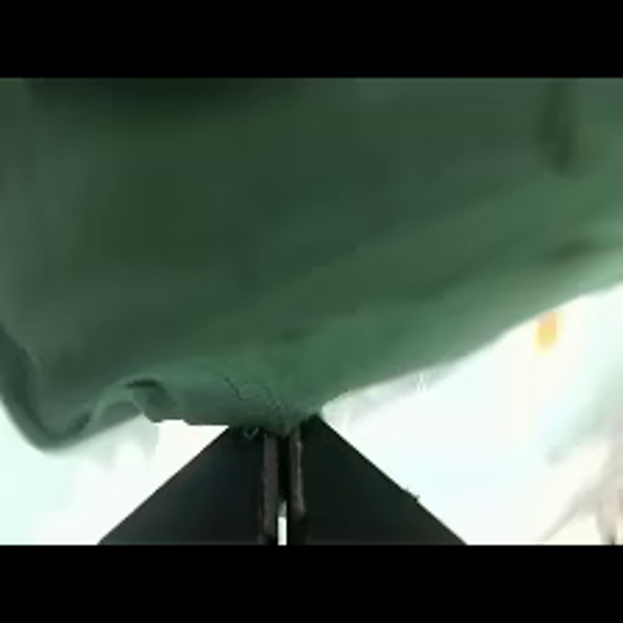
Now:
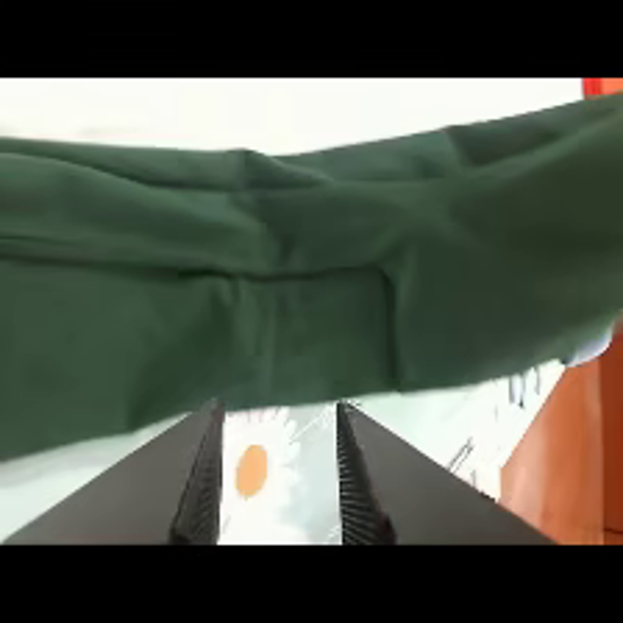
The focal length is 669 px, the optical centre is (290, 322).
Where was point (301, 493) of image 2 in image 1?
[582, 361]
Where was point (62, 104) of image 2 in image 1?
out of view
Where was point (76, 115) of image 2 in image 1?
out of view
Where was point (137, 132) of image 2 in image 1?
out of view
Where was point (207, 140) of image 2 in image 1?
out of view
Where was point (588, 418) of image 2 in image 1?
out of view
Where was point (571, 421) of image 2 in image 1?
out of view
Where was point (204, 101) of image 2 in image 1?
out of view
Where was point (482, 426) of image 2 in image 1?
out of view
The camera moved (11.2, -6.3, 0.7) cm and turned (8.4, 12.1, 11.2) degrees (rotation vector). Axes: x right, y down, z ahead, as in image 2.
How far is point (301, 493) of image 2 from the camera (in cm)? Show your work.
Same point in image 1: (582, 361)
Lens distortion: small
Corrected for the turn = (582, 361) rotated by (-8.4, -12.1, -11.2) degrees = (440, 413)
Shift in x = 440 - 301 = 139 px
Pixels from centre = 440 - 290 = 150 px
Depth = (focal length × move right - pixels from centre × move ahead) / shift = (669 × 11.2 - 150 × 0.7) / 139 = (7492.8 - 105) / 139 = 7387.8 / 139 = 53.1 cm
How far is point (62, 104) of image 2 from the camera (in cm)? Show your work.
Same point in image 1: out of view, so can't triangulate
Depth ≈ 33.9 cm
